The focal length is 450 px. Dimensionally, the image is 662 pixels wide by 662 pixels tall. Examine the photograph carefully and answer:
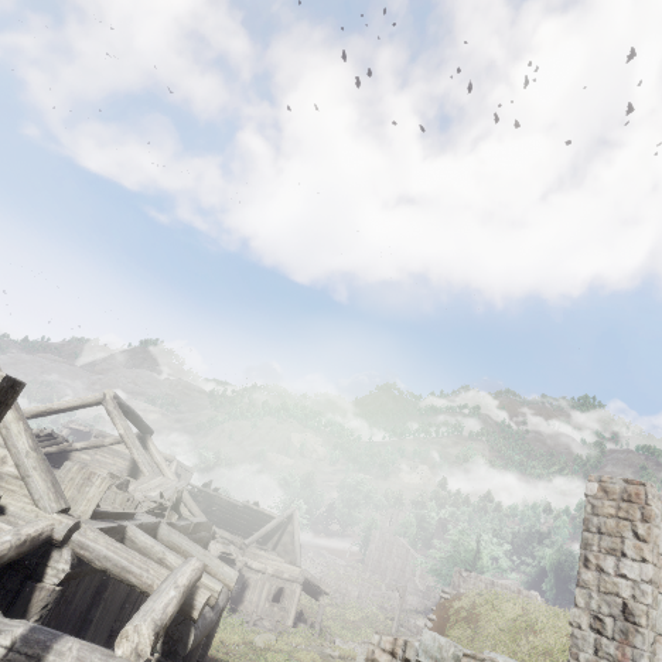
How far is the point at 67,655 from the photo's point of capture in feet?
17.4

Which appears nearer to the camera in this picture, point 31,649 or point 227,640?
point 31,649

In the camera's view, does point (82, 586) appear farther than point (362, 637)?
No

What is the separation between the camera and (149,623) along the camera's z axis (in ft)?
18.6

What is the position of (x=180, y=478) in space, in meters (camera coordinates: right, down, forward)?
(-13.97, 14.10, 45.22)

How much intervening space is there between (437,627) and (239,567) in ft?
43.0

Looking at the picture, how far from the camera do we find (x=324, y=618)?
117 ft

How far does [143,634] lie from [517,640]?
12.8m

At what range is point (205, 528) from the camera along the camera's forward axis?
19.4 m

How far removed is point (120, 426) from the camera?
17367 mm

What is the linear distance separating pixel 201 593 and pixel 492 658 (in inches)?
186

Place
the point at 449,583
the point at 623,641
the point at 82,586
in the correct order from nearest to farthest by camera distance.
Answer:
1. the point at 623,641
2. the point at 82,586
3. the point at 449,583

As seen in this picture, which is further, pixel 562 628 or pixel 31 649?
pixel 562 628

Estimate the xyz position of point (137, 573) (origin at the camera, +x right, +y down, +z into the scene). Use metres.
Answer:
(-3.01, 3.86, 7.66)

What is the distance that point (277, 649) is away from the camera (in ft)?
53.0

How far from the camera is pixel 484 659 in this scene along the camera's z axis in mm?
5062

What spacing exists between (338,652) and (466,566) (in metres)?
33.9

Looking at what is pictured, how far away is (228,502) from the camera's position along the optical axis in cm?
3373

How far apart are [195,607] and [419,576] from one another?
6109 cm

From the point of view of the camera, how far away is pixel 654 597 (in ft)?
24.1

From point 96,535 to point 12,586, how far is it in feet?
3.87

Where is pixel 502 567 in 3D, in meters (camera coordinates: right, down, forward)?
(17.66, 23.99, 44.84)

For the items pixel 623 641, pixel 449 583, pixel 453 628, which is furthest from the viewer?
pixel 449 583
